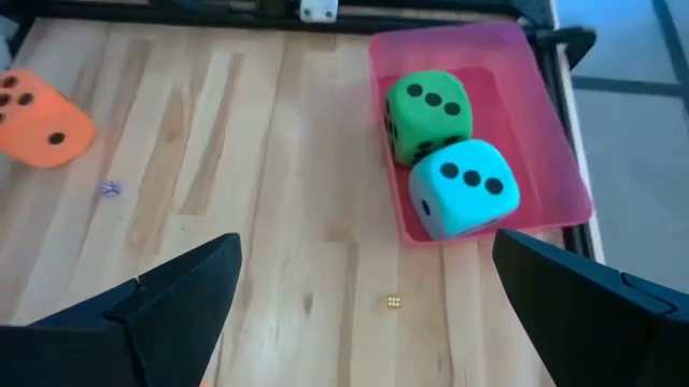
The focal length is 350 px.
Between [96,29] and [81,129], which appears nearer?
[81,129]

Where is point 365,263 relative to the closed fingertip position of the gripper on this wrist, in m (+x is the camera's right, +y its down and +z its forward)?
(0.015, 0.061, 0.273)

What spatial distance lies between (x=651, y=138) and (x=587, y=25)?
595mm

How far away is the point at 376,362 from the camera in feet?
1.137

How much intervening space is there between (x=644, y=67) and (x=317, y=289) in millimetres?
1837

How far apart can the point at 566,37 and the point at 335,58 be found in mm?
306

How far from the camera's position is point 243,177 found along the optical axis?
41.9 cm

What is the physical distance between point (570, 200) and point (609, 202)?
114.6cm

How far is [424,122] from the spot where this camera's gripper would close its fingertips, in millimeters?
269

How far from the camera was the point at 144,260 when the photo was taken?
1.258 feet

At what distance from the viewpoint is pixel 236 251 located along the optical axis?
10.3cm

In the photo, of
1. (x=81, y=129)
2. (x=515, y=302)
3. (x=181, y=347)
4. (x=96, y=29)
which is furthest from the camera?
(x=96, y=29)

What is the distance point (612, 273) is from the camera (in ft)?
0.247

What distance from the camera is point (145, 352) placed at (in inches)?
2.49

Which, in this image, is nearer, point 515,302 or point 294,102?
point 515,302

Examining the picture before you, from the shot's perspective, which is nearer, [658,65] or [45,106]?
[45,106]

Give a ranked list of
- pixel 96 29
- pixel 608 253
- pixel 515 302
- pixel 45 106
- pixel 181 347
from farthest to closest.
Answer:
pixel 608 253 > pixel 96 29 > pixel 45 106 > pixel 515 302 > pixel 181 347

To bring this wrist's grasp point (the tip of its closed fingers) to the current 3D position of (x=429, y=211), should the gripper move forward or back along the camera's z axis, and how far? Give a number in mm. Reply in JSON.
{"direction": "forward", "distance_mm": 245}

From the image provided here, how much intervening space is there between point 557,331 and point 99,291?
0.431 meters

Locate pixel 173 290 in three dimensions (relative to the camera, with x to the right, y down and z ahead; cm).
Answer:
(-3.4, 2.0, 7.1)

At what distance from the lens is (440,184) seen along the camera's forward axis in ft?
1.072

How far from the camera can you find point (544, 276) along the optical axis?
8.5 cm

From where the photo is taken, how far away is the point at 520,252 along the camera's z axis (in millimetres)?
95

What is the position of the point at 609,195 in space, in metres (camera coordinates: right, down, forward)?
(0.979, 0.015, 1.270)

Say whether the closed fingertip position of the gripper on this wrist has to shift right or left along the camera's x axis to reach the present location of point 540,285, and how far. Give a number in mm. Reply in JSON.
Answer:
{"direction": "right", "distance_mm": 39}

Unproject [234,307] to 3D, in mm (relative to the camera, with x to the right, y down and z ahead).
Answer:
(-113, 122, 366)

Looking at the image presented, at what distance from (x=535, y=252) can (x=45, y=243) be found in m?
0.489
